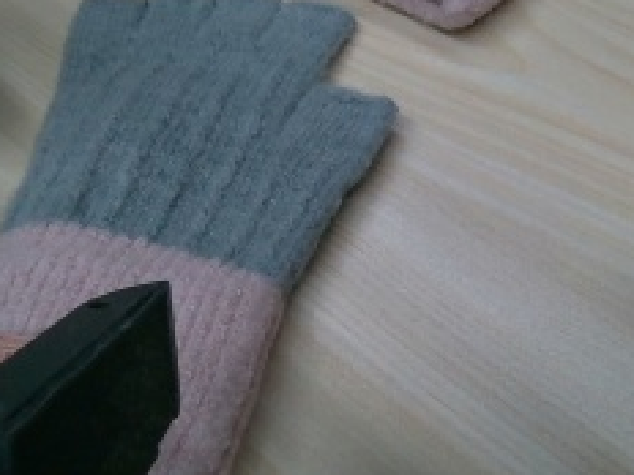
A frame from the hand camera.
Find a grey-and-pink fingerless glove. Give the pixel, then the depth in centimeters. Answer: x=157, y=219, 15.8 cm
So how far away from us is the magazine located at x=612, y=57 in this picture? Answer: not in the image
